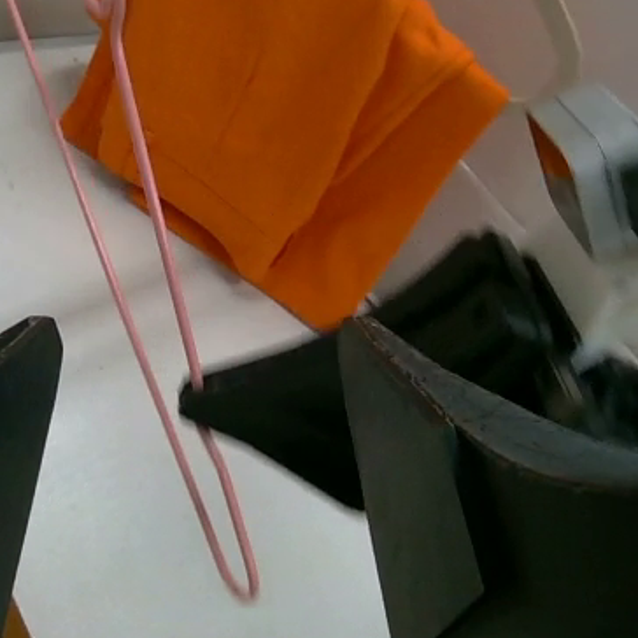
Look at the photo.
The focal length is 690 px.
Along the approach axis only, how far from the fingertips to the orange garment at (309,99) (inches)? That'd be 13.0 in.
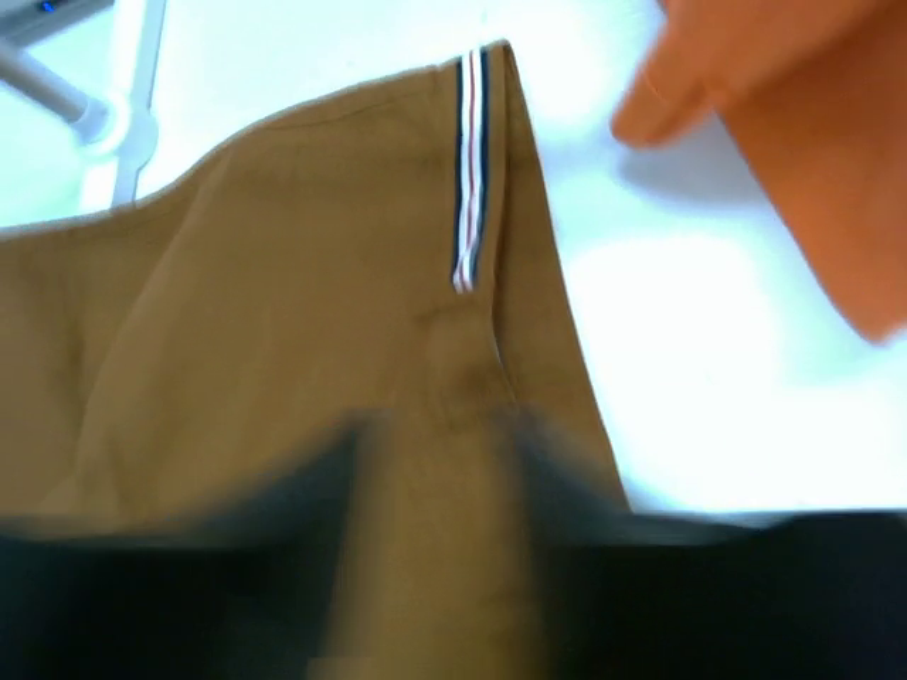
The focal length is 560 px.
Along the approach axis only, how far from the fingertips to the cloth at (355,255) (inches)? That'd be 6.6 in.
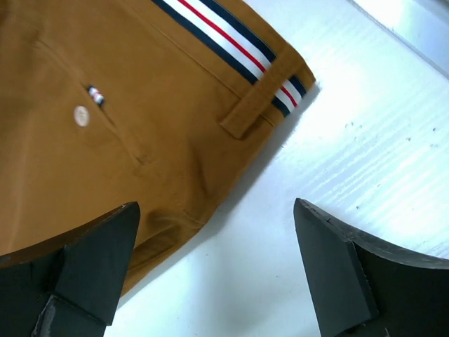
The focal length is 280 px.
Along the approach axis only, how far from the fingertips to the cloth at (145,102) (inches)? That'd be 2.6 in.
